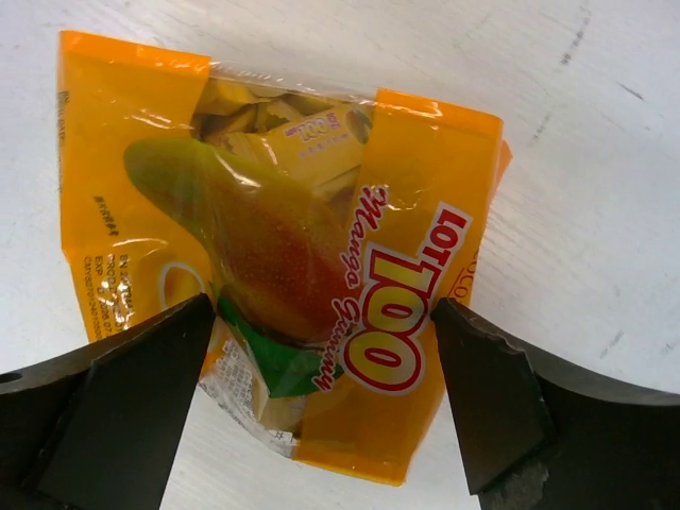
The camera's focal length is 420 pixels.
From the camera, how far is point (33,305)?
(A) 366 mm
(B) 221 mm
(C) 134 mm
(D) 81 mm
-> (B)
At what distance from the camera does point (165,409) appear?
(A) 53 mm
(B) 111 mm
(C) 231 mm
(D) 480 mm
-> (B)
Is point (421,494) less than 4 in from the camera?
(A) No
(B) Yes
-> (A)
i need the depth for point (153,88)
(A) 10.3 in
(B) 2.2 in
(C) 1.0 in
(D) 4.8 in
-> (D)
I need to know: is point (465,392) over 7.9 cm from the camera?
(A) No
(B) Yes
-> (B)
